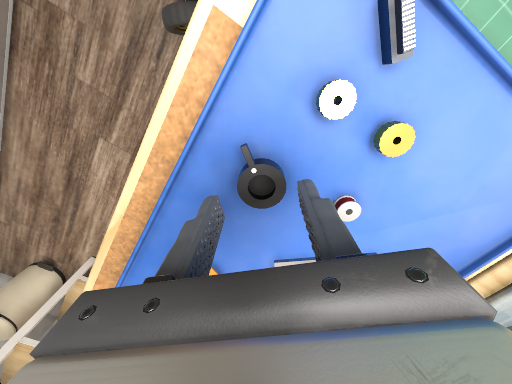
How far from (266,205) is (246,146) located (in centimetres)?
5.2

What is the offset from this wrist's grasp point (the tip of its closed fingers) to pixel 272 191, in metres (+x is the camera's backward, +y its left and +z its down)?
(-0.025, -0.011, -0.006)

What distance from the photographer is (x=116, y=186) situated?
3.827ft

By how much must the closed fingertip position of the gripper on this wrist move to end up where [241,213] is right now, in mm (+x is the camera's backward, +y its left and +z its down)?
(-47, 16, 14)

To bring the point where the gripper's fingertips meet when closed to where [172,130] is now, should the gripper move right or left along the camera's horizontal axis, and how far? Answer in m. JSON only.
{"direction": "left", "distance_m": 0.069}

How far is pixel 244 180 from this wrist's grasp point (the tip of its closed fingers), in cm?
2.3

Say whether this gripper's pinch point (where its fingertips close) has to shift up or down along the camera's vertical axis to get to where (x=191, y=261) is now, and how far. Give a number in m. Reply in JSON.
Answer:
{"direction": "down", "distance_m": 0.025}

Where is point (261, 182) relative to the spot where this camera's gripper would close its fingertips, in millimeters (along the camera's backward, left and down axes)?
(-23, -2, -13)

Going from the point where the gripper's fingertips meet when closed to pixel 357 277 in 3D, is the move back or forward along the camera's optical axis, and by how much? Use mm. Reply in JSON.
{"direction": "back", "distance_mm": 97}

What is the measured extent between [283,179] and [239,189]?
0.036 meters

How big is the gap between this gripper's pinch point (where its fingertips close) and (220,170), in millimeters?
49

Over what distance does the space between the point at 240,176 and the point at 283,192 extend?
0.037 m

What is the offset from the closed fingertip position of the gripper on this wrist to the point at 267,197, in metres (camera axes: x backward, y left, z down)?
(-0.023, -0.007, -0.001)

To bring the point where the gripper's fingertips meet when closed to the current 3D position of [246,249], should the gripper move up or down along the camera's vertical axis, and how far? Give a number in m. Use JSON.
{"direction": "down", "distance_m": 0.053}

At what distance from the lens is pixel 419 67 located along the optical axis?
143 mm

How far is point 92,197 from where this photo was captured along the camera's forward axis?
1.202m

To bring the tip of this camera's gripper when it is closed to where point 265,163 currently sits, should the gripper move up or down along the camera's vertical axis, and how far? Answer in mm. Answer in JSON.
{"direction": "up", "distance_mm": 27}

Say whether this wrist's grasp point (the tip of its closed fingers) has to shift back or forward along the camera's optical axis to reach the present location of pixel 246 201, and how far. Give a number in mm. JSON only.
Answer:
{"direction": "forward", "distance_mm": 23}

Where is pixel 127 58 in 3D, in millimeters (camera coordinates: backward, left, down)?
(-891, 536, -557)

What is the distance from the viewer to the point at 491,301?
0.240m
